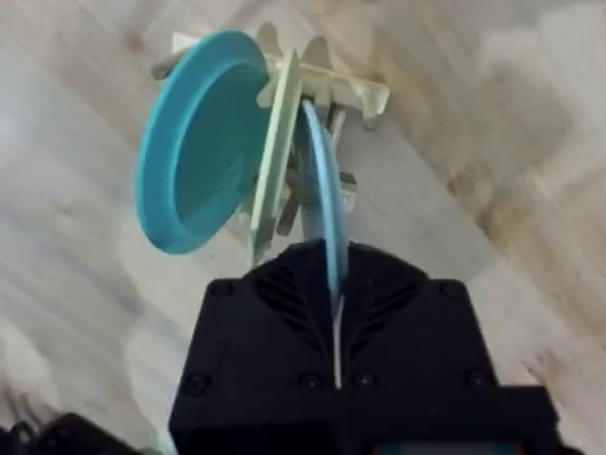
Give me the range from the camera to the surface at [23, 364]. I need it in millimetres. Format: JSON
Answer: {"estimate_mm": 412}
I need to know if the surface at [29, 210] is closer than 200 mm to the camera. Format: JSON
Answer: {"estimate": false}
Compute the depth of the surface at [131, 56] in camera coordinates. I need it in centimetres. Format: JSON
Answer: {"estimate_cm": 28.1}
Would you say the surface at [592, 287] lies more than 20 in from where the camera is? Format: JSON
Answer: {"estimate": false}
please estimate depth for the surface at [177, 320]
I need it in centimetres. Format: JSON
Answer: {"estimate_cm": 37.7}
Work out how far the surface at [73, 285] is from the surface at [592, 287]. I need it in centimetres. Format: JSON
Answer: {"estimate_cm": 39.4}
